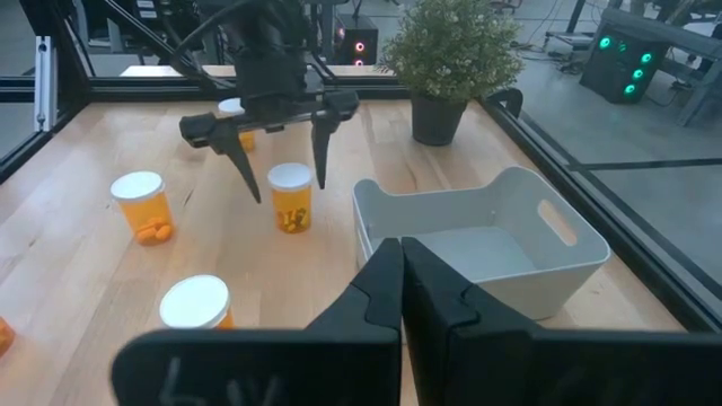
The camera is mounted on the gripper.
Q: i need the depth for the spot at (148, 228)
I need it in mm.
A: It's about 369 millimetres away.
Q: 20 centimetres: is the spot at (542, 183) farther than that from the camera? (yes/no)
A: Yes
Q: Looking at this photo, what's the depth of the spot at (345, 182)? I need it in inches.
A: 19.0 inches.
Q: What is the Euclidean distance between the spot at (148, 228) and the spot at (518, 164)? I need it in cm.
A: Somewhere around 49.1 centimetres.
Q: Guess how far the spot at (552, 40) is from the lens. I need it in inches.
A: About 169.1 inches.
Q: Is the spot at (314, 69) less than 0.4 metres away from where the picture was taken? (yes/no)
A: No
